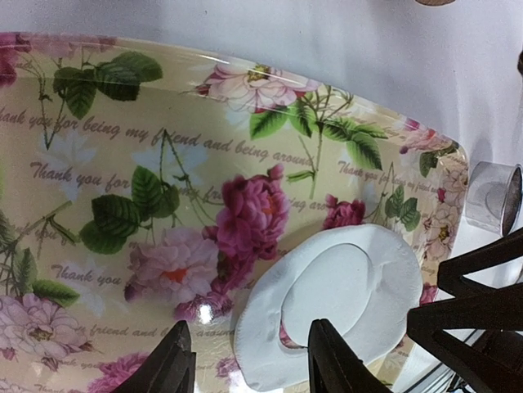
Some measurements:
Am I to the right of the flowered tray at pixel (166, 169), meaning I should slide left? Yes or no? yes
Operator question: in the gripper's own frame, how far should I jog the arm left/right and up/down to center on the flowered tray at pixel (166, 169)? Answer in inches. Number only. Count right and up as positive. -1.2, 2.2
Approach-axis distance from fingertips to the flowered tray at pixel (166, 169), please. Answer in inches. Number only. 0.8
